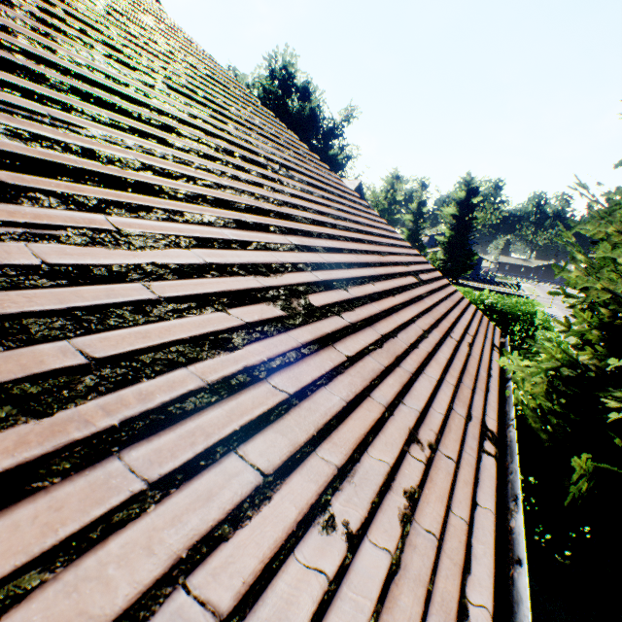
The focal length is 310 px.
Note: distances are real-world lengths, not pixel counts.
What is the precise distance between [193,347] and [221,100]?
11.6 ft

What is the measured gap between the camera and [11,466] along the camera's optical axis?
28.4 inches

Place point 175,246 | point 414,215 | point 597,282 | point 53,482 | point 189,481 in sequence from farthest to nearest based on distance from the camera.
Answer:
1. point 414,215
2. point 597,282
3. point 175,246
4. point 189,481
5. point 53,482

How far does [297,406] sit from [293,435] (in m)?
0.15

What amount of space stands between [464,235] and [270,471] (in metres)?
49.2

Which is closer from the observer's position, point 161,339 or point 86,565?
point 86,565

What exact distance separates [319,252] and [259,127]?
2336 millimetres

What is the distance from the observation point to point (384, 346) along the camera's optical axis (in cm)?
250

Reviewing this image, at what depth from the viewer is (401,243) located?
5762 millimetres

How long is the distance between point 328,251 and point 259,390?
188 centimetres

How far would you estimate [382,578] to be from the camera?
3.92 feet

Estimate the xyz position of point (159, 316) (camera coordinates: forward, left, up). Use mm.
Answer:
(1245, 605, -21)

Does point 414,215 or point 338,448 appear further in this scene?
point 414,215

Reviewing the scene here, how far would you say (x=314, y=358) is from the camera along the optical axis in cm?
177

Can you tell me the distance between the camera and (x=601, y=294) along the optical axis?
13.6 ft

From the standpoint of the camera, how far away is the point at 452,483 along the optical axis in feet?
6.35

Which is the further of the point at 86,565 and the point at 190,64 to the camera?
the point at 190,64

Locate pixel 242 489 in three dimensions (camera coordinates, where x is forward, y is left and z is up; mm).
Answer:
(1046, 230, -600)

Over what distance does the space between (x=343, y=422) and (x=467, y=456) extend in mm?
1319

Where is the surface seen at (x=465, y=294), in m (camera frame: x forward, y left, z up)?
(19.95, -9.88, 1.03)

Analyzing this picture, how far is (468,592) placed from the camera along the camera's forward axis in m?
1.46

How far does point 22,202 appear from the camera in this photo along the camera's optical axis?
3.76ft

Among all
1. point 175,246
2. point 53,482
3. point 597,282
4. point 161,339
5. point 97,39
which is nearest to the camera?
point 53,482
